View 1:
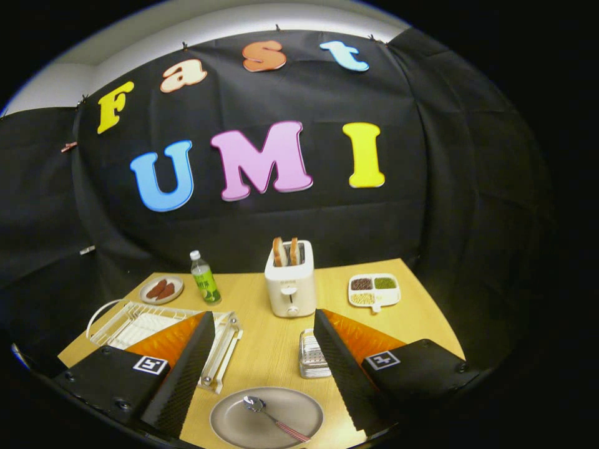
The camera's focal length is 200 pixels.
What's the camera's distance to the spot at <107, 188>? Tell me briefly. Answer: Somewhere near 0.647 meters.
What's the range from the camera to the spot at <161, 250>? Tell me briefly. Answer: Close to 0.779 meters.
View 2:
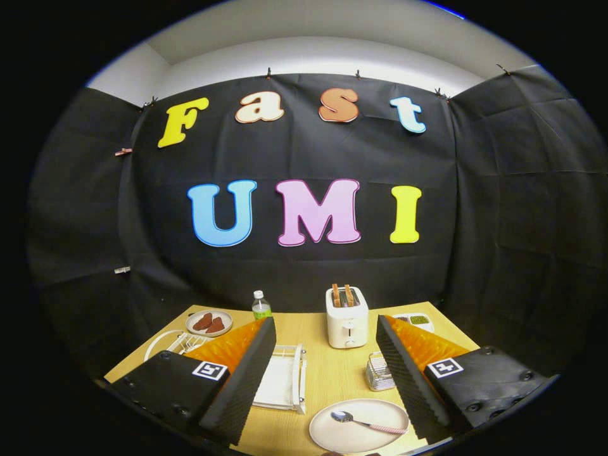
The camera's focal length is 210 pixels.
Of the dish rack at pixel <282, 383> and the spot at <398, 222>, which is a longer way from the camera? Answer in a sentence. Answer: The farther one is the spot at <398, 222>.
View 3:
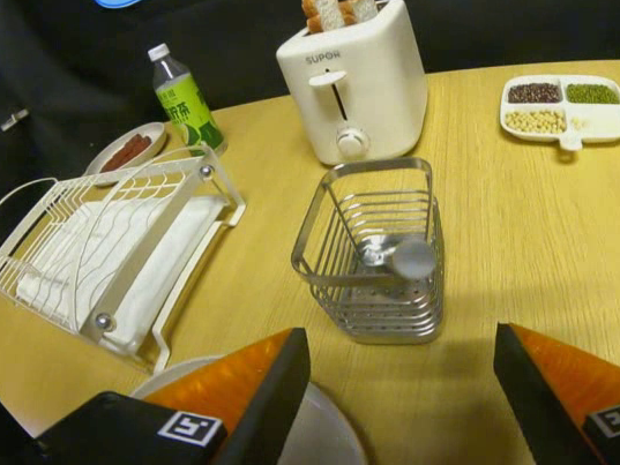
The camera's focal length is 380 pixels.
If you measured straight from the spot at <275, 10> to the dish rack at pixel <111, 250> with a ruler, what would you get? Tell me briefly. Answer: About 0.550 meters.
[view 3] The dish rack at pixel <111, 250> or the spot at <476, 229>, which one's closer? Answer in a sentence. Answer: The spot at <476, 229> sits closer.
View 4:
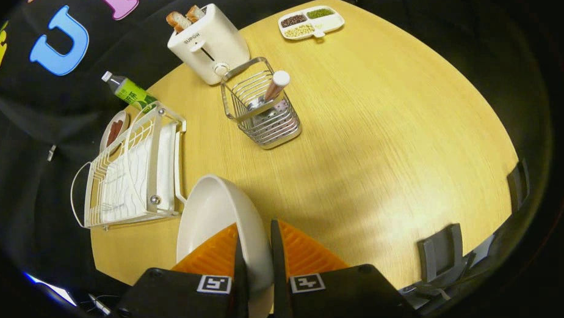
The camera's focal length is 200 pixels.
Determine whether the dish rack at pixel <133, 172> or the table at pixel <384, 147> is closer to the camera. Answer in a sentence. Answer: The closer one is the table.
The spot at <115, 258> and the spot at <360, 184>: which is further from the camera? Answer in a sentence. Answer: The spot at <115, 258> is further.
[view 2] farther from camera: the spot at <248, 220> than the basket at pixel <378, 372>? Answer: Yes.
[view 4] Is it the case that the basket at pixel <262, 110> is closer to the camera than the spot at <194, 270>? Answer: No.
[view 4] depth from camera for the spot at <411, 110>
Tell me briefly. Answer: 0.240 meters or so.
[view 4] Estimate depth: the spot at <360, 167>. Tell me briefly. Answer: 0.248 meters.
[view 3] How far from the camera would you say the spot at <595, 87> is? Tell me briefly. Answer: Depth: 0.341 meters.
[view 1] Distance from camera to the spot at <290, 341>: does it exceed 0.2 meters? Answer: Yes.
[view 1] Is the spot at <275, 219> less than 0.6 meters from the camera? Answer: No.
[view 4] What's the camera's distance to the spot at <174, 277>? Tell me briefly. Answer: Approximately 0.063 meters.
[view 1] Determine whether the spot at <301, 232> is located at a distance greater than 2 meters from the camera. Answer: No.
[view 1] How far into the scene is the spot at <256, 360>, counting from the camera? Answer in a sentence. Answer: It's roughly 0.366 meters from the lens.
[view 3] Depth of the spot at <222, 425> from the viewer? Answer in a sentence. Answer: The spot at <222, 425> sits about 0.083 meters away.
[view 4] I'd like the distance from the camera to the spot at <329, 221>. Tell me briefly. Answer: 0.238 meters, roughly.
